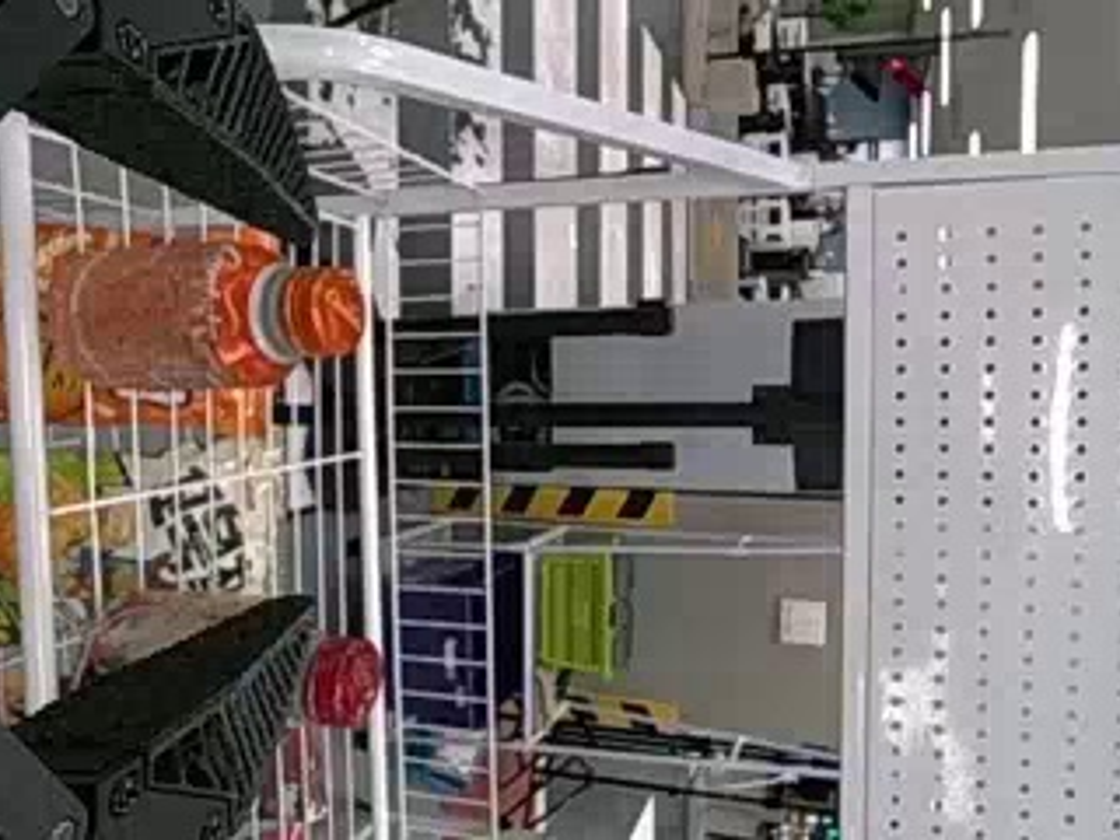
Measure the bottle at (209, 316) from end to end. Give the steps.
Physical size ≈ 13.0 cm
Edge pixels: (54, 316), (365, 316)
Apparent size = 365 - 54 = 311 px
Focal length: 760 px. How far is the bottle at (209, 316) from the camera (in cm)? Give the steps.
Depth = focal length × physical size / apparent size = 760 × 13.0 / 311 = 31.8 cm
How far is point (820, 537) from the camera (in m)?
2.078
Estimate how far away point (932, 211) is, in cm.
44.4
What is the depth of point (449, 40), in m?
2.470
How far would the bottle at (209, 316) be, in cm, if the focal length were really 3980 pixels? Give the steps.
Depth = focal length × physical size / apparent size = 3980 × 13.0 / 311 = 166.4 cm
